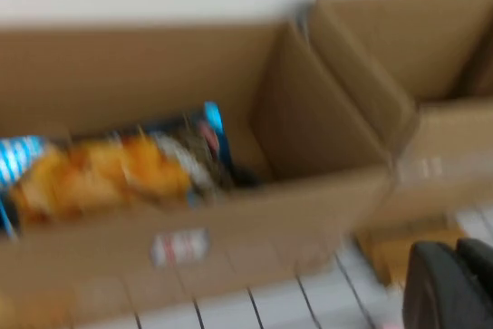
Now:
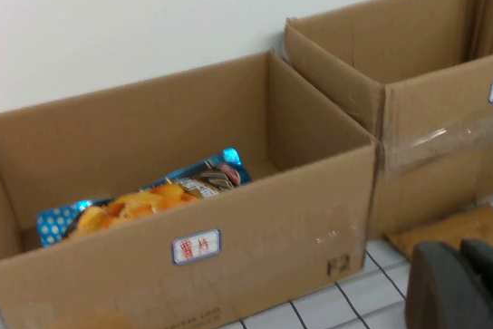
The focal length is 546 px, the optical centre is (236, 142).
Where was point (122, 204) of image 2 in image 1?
[87, 155]
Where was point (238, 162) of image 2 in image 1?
[220, 127]
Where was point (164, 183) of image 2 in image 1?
[136, 134]
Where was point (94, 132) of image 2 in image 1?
[64, 65]
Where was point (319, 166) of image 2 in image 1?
[329, 189]
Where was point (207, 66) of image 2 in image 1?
[211, 17]
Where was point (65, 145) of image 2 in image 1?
[26, 72]
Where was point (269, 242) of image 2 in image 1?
[251, 250]
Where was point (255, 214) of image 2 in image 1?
[247, 226]
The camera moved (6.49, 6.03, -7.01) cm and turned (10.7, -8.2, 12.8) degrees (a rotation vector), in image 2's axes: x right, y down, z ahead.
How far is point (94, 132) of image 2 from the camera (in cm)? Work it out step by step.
In image 1: (64, 65)
Lens distortion: small
Corrected for the turn = (64, 65) rotated by (-10.7, 8.2, -12.8) degrees = (146, 198)
Disparity in y = 198 − 132 = 66 px
Pixels from centre = 198 − 142 = 56 px
Depth = (focal length × move down − pixels from centre × move ahead) / disparity = (546 × 6.03 − 56 × (-7.01)) / 66 = (3292.38 − (-392.56)) / 66 = 3684.94 / 66 = 55.8 cm
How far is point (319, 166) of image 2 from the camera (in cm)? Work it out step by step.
In image 1: (329, 189)
Lens distortion: small
Corrected for the turn = (329, 189) rotated by (-10.7, 8.2, -12.8) degrees = (437, 265)
Disparity in x = 437 − 319 = 118 px
Pixels from centre = 437 − 236 = 201 px
Depth = (focal length × move right − pixels from centre × move ahead) / disparity = (546 × 6.49 − 201 × (-7.01)) / 118 = (3543.54 − (-1409.01)) / 118 = 4952.55 / 118 = 42.0 cm
